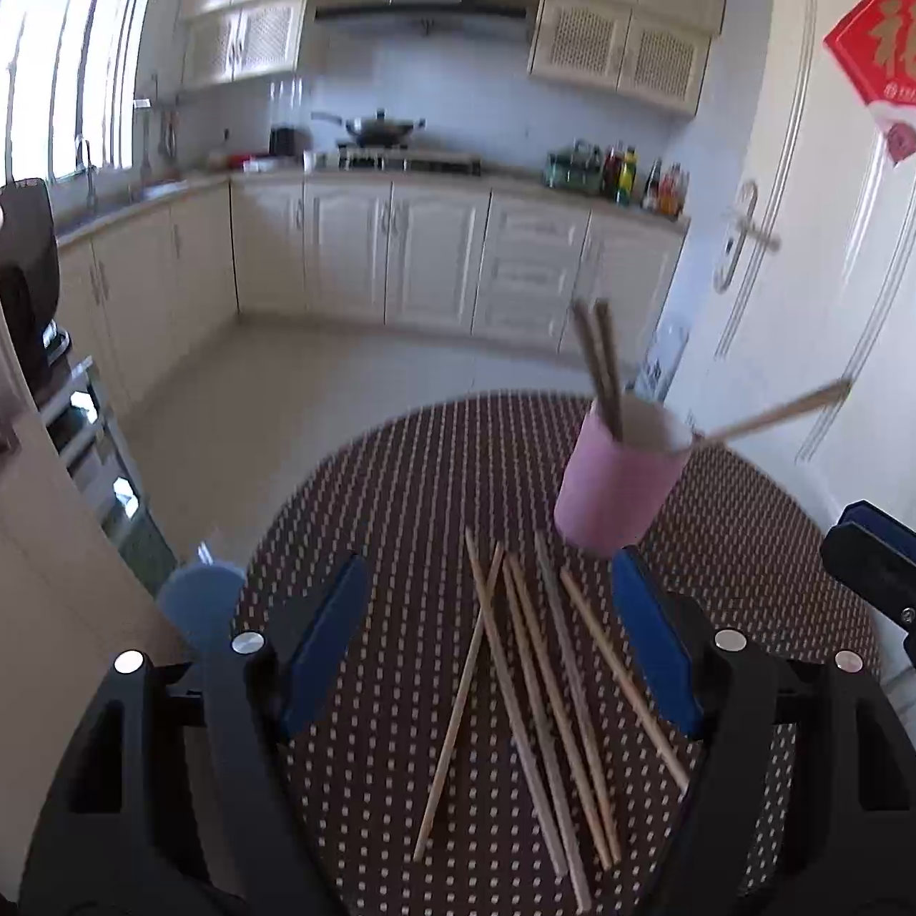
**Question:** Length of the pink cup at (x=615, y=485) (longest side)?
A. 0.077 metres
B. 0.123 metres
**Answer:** B

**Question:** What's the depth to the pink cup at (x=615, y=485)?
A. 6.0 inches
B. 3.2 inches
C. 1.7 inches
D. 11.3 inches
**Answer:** D

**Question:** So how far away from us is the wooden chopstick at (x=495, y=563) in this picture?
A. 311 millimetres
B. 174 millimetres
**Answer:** A

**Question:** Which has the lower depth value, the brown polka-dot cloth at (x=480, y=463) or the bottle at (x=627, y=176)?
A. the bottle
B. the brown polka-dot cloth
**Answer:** B

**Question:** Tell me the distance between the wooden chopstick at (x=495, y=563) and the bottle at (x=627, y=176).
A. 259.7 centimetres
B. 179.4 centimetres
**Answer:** B

